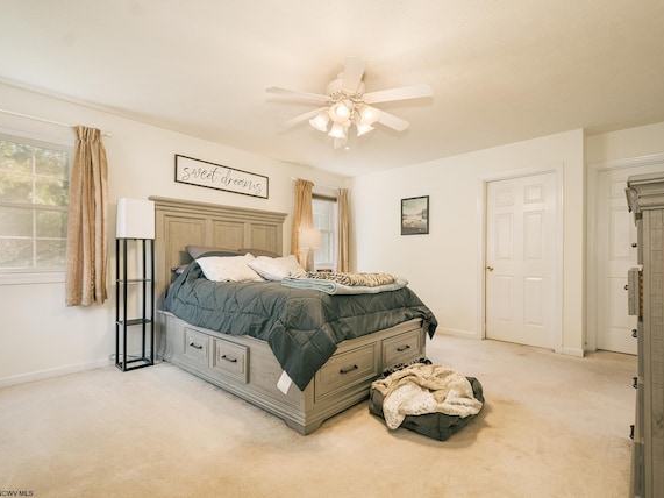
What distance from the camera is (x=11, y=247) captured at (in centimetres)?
268

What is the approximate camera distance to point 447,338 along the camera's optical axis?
434 centimetres

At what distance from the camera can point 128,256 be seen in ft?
10.6

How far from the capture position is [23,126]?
106 inches

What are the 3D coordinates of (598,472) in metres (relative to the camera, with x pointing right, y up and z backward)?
(1.29, -1.08, -1.63)

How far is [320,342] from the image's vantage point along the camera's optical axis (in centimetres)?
195

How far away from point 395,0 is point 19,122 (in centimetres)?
304

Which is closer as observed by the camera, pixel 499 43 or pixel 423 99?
pixel 499 43

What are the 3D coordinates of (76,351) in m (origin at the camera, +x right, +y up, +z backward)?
(-2.28, -0.92, -2.94)

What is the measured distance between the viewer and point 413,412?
6.33ft

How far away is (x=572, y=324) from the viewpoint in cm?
361

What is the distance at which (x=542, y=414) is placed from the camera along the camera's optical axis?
221 centimetres

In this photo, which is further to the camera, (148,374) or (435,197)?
(435,197)

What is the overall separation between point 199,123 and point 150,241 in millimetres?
1301

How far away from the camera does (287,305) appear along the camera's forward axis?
207cm

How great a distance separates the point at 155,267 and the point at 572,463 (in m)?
3.53

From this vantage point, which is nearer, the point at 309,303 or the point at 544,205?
the point at 309,303

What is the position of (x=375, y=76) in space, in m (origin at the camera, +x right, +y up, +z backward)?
(0.31, 1.27, -2.46)

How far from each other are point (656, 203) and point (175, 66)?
9.16 feet

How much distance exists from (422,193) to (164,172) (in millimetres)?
3376

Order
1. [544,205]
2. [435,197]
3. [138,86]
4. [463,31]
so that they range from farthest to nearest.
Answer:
[435,197], [544,205], [138,86], [463,31]

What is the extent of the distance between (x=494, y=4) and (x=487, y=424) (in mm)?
2410

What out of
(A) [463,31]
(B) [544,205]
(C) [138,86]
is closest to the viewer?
(A) [463,31]
